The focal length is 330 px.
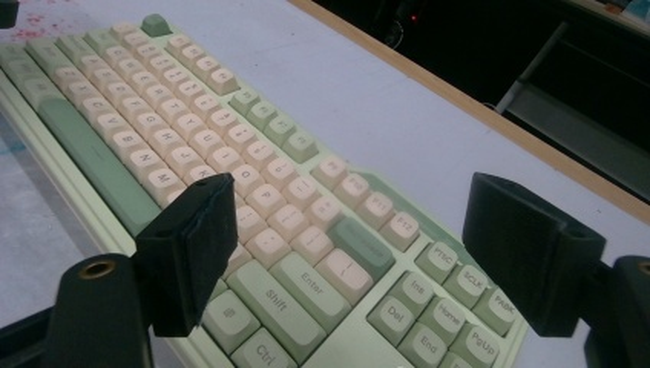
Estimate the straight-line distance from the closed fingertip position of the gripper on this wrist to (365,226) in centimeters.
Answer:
8.7

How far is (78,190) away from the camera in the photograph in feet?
0.570

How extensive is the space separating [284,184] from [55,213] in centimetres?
12.7

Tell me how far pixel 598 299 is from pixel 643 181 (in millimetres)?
1724

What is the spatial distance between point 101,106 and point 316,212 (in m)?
0.150

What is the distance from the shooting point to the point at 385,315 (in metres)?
0.160

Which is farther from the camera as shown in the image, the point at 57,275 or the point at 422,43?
the point at 422,43

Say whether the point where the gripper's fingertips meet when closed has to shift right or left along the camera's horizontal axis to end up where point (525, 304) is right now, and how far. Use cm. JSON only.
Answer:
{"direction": "right", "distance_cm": 3.7}

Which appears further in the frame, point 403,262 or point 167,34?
point 167,34

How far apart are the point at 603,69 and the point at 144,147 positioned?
5.331ft

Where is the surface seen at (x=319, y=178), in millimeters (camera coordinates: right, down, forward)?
(-3, -3, 210)

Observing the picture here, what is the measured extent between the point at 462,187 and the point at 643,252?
177 millimetres

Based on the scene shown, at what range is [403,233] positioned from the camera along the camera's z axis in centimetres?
18.9

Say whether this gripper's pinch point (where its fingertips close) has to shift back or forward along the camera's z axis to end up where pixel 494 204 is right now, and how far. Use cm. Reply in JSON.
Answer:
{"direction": "back", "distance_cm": 2.6}

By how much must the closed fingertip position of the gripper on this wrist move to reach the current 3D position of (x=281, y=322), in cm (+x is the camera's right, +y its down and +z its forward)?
(-2.8, 5.4, 3.3)

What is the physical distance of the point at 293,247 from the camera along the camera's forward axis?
17.7 centimetres

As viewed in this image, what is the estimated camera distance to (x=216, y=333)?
14.1 cm

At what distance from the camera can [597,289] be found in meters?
0.065

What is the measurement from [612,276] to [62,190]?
0.231 meters

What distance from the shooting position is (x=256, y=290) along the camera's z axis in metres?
0.152

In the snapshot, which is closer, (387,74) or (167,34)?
(167,34)

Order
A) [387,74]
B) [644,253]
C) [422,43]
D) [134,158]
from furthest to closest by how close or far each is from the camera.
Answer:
[422,43]
[387,74]
[644,253]
[134,158]

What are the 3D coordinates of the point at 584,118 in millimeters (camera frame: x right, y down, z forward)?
(1059, -264, 1343)

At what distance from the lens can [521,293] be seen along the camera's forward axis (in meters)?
0.077

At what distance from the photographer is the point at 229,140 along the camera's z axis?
0.214 metres

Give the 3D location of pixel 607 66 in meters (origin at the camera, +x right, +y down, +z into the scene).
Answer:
(1.066, -0.440, 1.244)

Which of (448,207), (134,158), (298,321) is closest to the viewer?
(298,321)
